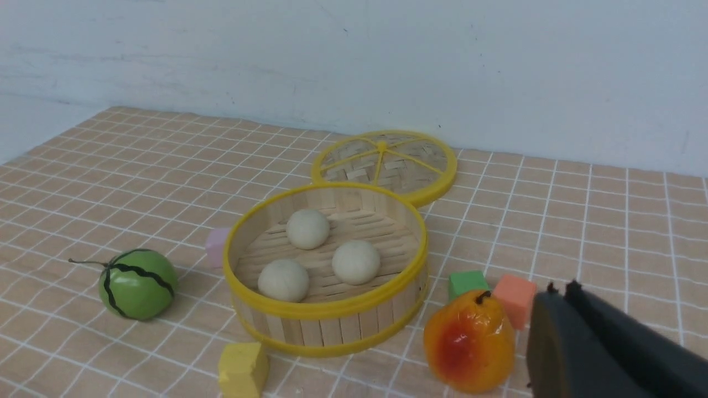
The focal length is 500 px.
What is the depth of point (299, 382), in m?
0.467
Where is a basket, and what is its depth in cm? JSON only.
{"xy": [347, 317], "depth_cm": 46.0}
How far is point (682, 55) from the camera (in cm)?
61.7
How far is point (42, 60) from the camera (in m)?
1.066
